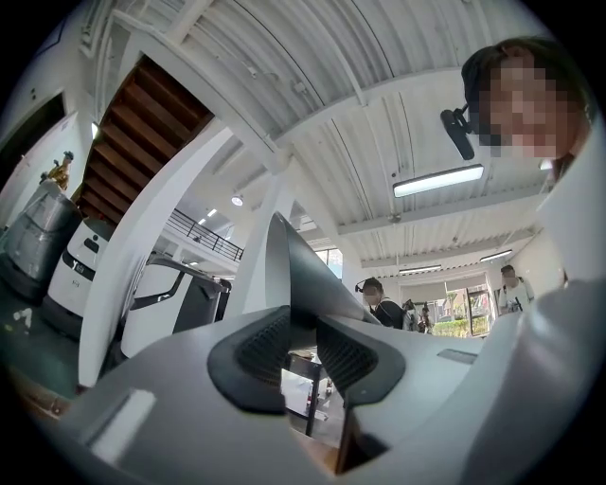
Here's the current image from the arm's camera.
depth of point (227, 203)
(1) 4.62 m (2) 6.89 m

2

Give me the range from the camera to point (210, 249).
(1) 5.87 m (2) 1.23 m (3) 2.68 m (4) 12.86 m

1

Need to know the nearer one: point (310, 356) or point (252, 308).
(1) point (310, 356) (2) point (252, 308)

2

